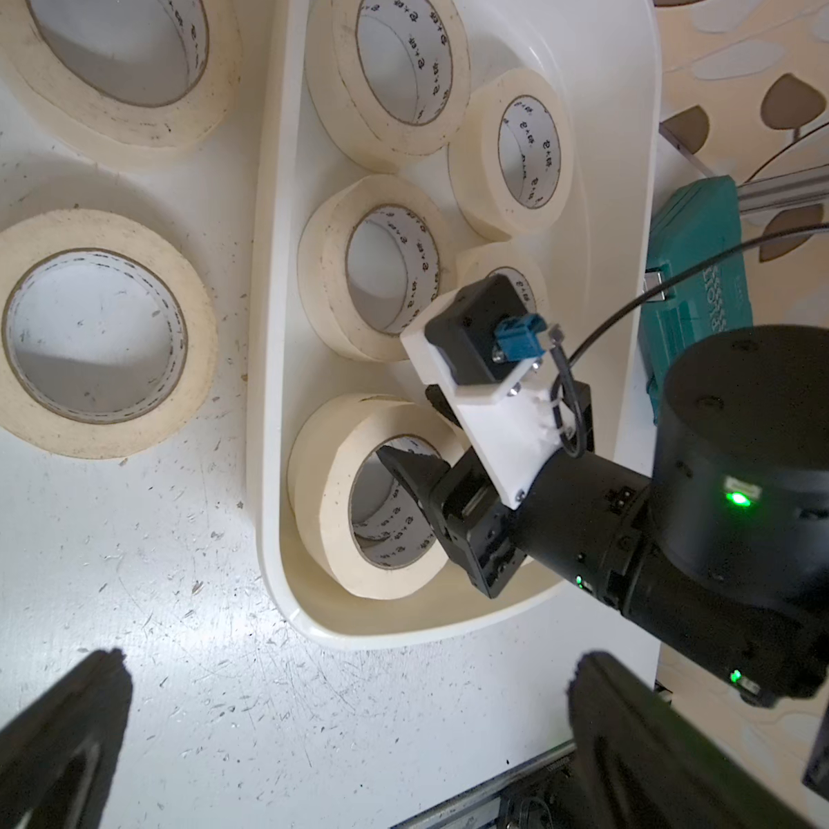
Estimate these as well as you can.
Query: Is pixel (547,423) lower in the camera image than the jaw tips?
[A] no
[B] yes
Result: A
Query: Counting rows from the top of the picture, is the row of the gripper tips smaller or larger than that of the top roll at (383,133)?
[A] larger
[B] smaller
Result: A
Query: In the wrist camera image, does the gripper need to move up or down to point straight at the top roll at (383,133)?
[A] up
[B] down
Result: A
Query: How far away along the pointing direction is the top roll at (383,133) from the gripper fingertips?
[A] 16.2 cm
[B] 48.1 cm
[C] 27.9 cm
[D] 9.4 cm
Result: C
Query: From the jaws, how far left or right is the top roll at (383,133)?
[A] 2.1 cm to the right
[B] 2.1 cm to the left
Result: A
